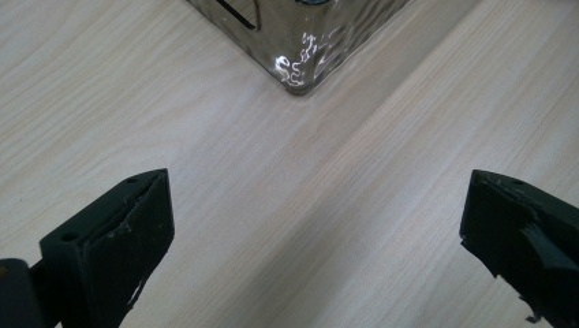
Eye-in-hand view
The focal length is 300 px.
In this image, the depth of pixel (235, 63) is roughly 0.20 m.
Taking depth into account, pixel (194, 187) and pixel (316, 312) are 0.10 m apart.
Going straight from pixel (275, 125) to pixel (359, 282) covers 0.10 m.
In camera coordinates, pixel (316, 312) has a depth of 0.16 m.
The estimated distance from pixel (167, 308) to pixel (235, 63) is 0.15 m.
